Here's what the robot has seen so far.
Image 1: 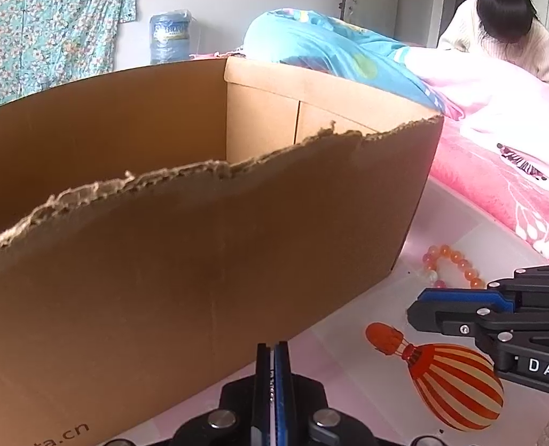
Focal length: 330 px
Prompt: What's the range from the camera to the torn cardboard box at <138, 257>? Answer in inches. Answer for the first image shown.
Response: 3

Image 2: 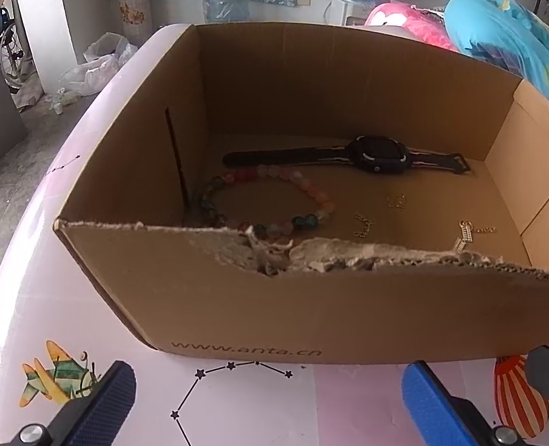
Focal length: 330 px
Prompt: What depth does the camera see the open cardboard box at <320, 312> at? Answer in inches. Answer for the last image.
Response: 4

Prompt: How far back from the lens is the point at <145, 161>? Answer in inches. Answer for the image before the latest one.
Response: 11

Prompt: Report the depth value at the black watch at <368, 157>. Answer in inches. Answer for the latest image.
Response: 10

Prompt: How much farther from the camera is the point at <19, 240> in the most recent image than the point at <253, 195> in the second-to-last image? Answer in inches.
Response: 5

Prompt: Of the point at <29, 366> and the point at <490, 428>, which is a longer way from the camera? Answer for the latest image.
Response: point at <29, 366>

